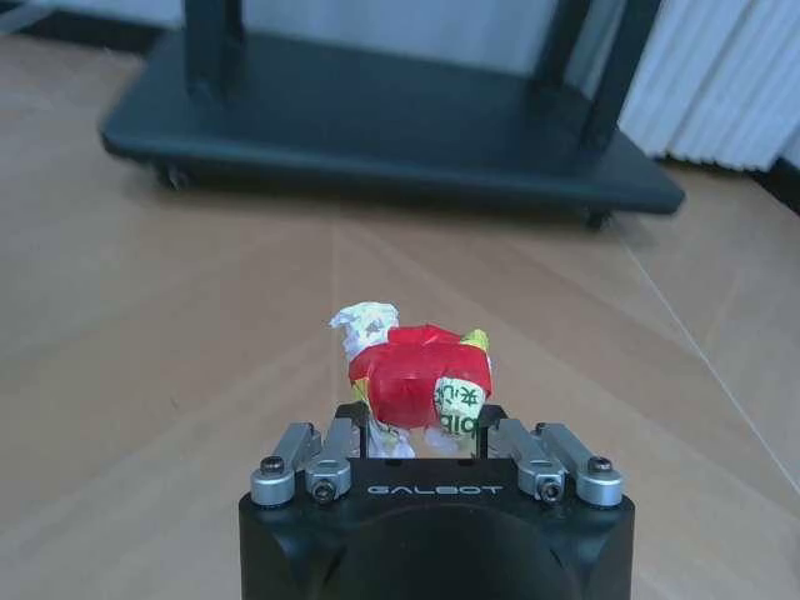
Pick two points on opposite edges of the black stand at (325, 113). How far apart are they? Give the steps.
Actual size ≈ 61.8 cm
Opposite edges: (113, 113), (618, 113)
Apparent size = 618 - 113 = 505 px
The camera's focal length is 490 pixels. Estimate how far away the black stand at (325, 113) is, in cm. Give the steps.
Depth = focal length * actual size / apparent size = 490 * 61.8 / 505 = 60.0 cm
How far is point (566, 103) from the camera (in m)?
0.799
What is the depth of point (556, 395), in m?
0.445
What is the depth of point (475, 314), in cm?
50.7
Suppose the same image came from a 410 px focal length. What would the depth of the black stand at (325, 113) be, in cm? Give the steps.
Depth = focal length * actual size / apparent size = 410 * 61.8 / 505 = 50.2 cm
